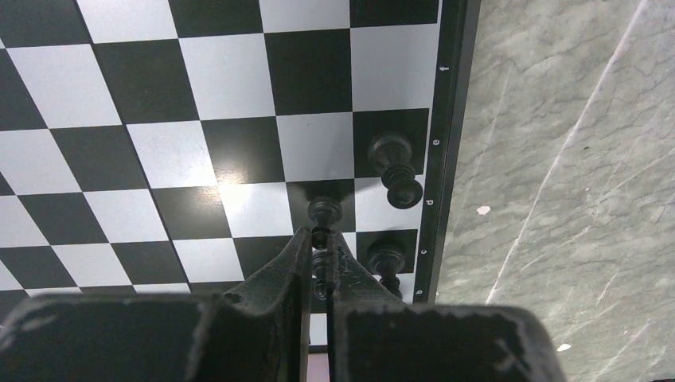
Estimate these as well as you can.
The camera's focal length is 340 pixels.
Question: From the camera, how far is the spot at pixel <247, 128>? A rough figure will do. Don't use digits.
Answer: Fourteen centimetres

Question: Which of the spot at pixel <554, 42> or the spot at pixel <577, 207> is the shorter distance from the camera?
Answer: The spot at pixel <554, 42>

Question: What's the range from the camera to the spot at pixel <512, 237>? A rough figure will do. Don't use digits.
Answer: Twenty centimetres

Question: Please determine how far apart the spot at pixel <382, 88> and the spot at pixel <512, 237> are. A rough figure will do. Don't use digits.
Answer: Thirteen centimetres

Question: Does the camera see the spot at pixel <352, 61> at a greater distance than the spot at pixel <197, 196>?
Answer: No

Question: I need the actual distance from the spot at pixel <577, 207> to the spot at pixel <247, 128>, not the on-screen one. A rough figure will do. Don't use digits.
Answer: Eighteen centimetres

